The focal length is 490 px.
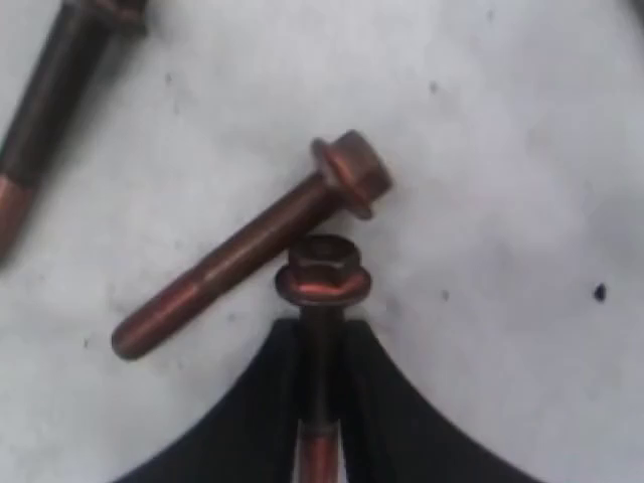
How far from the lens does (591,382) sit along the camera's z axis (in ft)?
0.437

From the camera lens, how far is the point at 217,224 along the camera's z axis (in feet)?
0.396

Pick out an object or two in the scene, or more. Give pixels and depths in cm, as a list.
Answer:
- copper bolt (322, 270): 9.6 cm

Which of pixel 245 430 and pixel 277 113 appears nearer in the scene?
pixel 245 430

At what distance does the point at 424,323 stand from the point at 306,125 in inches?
2.32

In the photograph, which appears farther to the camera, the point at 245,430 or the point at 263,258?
the point at 263,258

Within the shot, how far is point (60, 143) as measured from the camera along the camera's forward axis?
0.372ft

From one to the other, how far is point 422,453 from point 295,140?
2.86 inches

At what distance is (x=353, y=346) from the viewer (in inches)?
3.97

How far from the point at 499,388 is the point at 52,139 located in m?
0.125

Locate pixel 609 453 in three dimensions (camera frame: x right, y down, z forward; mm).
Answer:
(80, 65, 139)

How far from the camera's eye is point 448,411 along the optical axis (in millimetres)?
134

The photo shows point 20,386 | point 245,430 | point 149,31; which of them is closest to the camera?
point 245,430

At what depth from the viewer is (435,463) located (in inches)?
2.52

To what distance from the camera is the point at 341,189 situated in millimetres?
103

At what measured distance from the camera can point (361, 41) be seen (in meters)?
0.110

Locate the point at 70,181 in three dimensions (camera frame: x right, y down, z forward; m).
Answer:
(-0.059, -0.009, 0.116)
